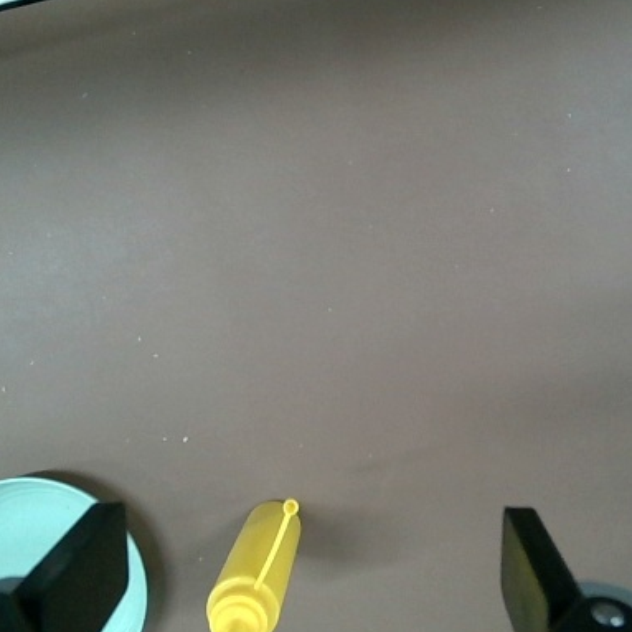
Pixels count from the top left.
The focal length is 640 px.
Input: gripper to the yellow plastic squeeze bottle at x=245, y=606: go left or go right?
Output: For the yellow plastic squeeze bottle at x=245, y=606, it's left.
Input: From the tips of the fingers, how far forward along the approach axis is the yellow plastic squeeze bottle at x=245, y=606?
Output: 22.3cm along the approach axis.
Input: In the eye-in-hand camera, how far vertically is the yellow plastic squeeze bottle at x=245, y=606 from the gripper's approach line?
Output: A correction of 17.0cm down.
